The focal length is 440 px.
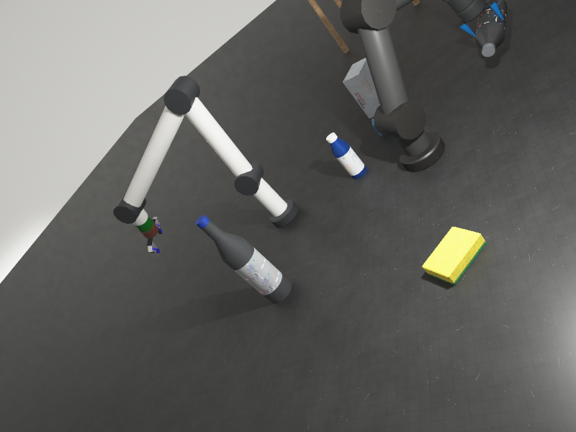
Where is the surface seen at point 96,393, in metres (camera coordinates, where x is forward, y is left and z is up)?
(1.484, 0.643, -0.595)

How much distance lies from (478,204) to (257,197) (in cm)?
66.4

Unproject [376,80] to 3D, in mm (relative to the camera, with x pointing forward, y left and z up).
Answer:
(1043, -209, 319)

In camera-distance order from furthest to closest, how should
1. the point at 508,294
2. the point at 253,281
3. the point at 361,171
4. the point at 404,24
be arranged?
the point at 404,24
the point at 361,171
the point at 253,281
the point at 508,294

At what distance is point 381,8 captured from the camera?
956 millimetres

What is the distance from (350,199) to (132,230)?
67.16 inches

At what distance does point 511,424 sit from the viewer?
0.606 meters

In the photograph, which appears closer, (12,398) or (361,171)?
(361,171)

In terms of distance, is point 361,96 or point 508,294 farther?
point 361,96

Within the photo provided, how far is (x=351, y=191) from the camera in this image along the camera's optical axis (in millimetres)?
1284

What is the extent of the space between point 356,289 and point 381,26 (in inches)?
22.92

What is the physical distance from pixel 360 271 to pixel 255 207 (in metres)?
0.710

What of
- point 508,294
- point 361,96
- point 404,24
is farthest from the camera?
point 404,24

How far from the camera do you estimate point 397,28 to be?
6.381ft

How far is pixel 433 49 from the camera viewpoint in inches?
61.43

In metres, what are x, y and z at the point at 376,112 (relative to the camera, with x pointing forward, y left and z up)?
(1.121, -0.225, 0.261)

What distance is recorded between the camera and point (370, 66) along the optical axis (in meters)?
1.037

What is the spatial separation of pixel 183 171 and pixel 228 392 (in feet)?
6.120

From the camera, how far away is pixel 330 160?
1.502 m

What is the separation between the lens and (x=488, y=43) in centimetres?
108.1

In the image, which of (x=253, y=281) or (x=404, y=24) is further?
(x=404, y=24)

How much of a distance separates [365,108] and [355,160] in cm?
30.8

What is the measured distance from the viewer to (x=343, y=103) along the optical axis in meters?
1.769
